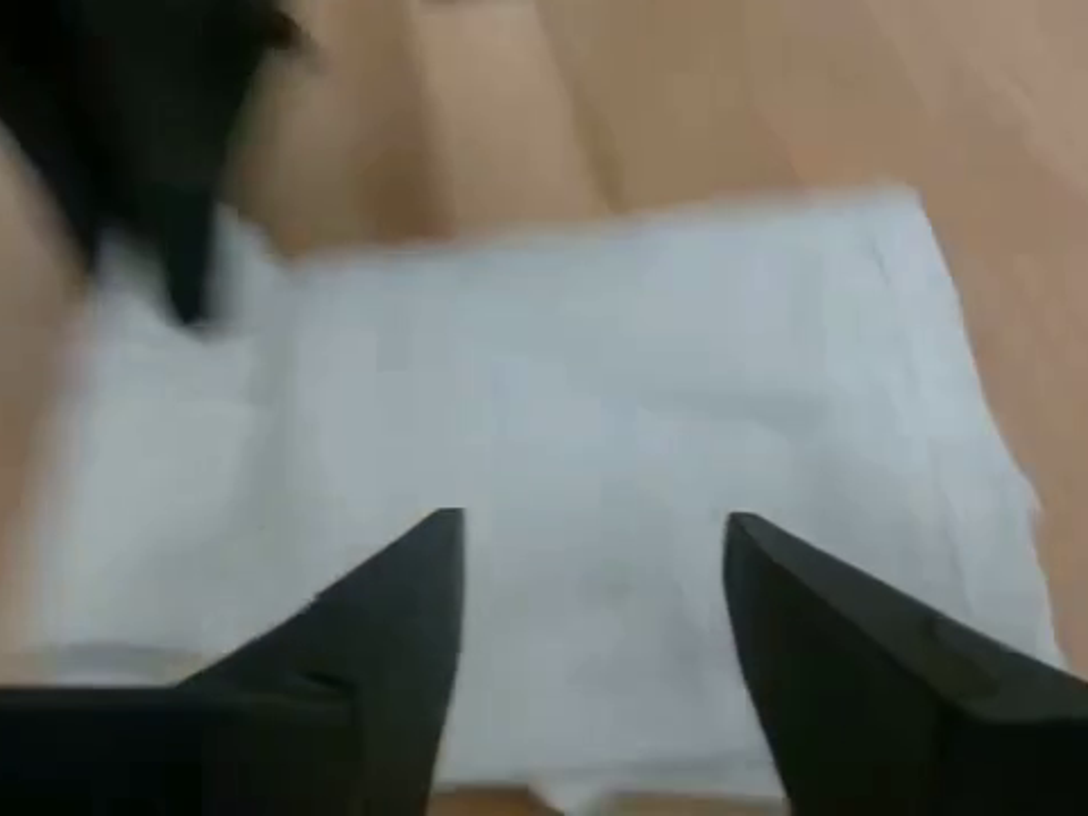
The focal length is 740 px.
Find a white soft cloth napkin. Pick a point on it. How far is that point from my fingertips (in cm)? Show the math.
Where the fingertips would meet: pixel (601, 535), depth: about 10.9 cm
White soft cloth napkin: pixel (606, 384), depth: about 17.4 cm
Ahead = object depth - fingertip depth = 17.4 - 10.9 = 6.5 cm
Right of the fingertips: about 0.7 cm
Down from the fingertips: about -2.5 cm
Distance = sqrt(ahead^2 + right^2 + down^2) = sqrt(6.5^2 + 0.7^2 + (-2.5)^2) = 7.0 cm
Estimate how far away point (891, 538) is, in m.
0.152
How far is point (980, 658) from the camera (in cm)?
6.4
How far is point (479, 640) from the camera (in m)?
0.150
